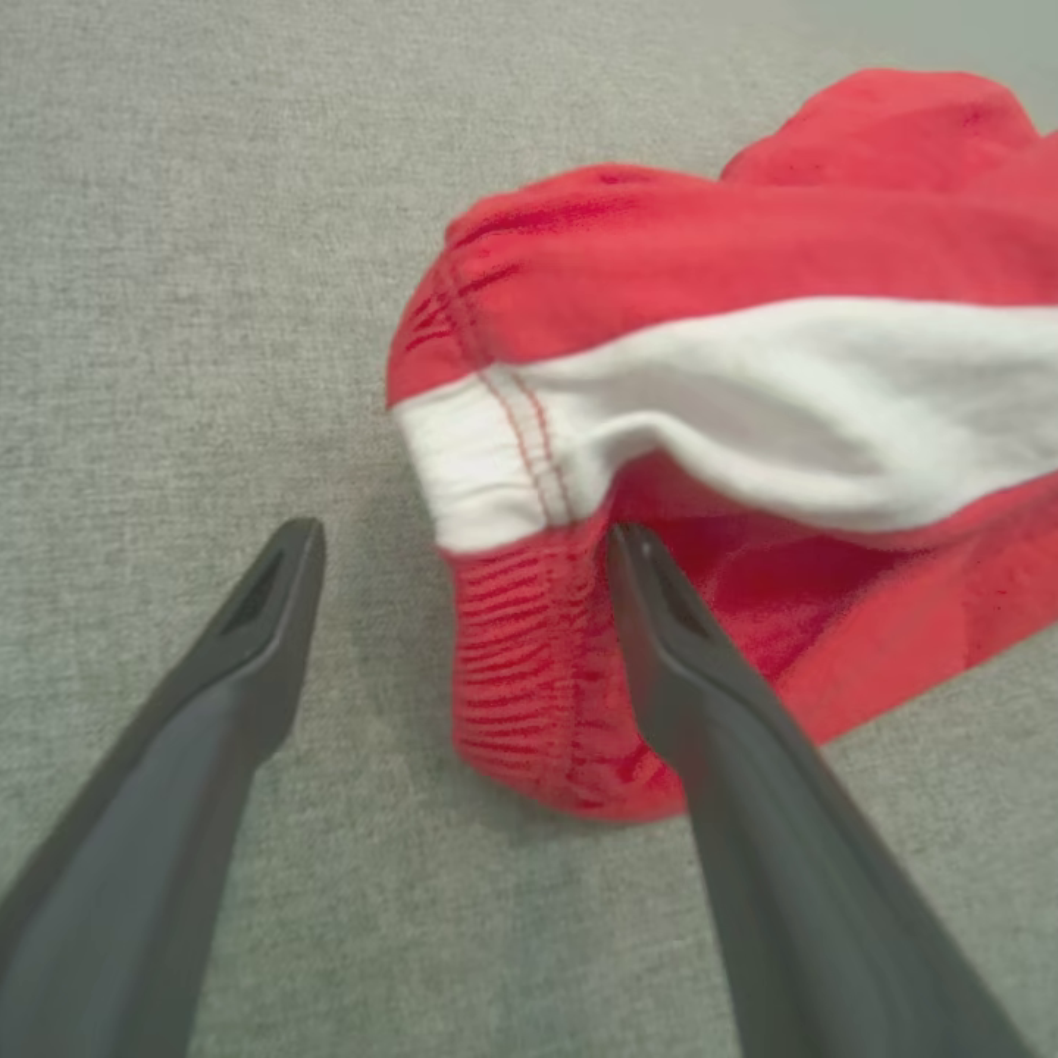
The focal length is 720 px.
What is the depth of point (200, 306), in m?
0.15
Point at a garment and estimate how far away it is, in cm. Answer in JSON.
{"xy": [733, 325], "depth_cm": 8.9}
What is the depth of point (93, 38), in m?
0.20
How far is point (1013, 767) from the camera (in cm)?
14.8
